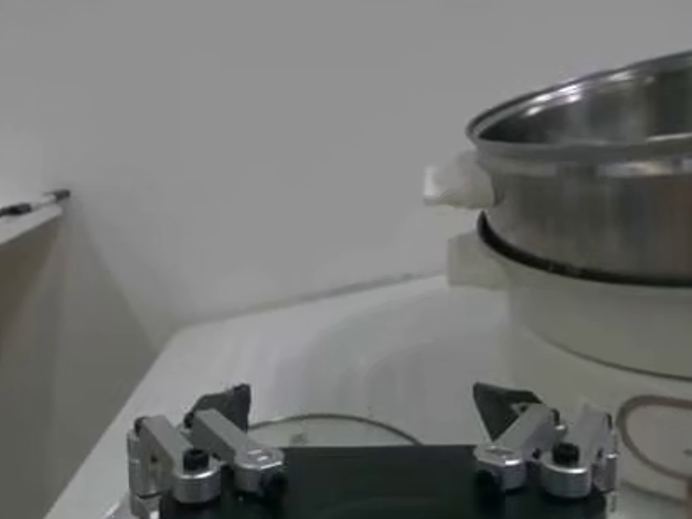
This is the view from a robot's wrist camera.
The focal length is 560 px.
(1) Depth comparison between the spot at pixel (116, 83) and the spot at pixel (538, 384): which is farther?
Solution: the spot at pixel (116, 83)
(2) Checking: how far is the spot at pixel (116, 83) from the spot at pixel (585, 114)? In cm, please.
Solution: 52.9 centimeters
(3) Please report the distance between the lens and the spot at pixel (82, 385). In cm, please.
Solution: 81.4 centimeters
(4) Let me know how far beyond the spot at pixel (657, 453) the spot at pixel (4, 480) sits along the viewing direction. In cm, please.
Solution: 56.9 centimeters
(5) Between the spot at pixel (585, 114) and the spot at pixel (377, 124), which is at greater depth?
Solution: the spot at pixel (377, 124)
